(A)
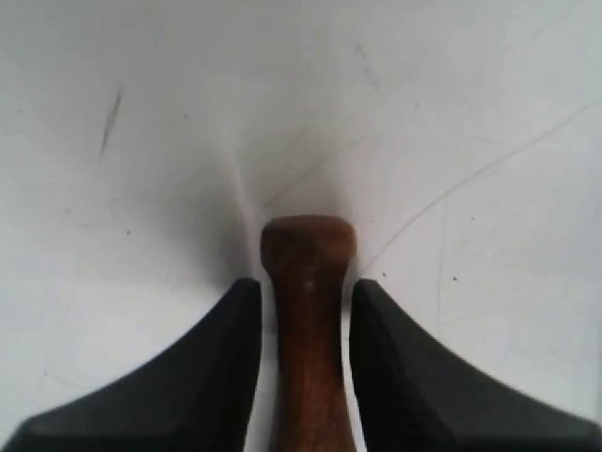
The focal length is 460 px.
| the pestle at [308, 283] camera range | 4.4 in |
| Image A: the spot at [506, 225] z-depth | 5.0 in |
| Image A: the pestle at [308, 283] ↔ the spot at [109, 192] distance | 2.3 in |
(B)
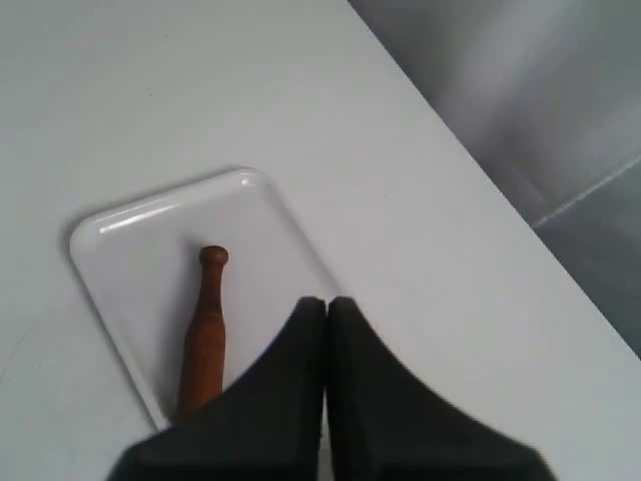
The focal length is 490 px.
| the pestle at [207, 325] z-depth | 14.9 in |
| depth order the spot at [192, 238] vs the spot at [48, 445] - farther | The spot at [192, 238] |
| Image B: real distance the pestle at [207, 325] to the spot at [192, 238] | 3.7 in |
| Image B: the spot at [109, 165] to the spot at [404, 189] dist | 12.0 in |
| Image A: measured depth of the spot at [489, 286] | 5.1 in |
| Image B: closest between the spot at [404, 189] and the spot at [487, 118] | The spot at [404, 189] |
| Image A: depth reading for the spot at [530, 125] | 4.9 in |
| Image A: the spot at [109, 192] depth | 4.9 in |
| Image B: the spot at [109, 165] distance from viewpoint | 18.0 in |
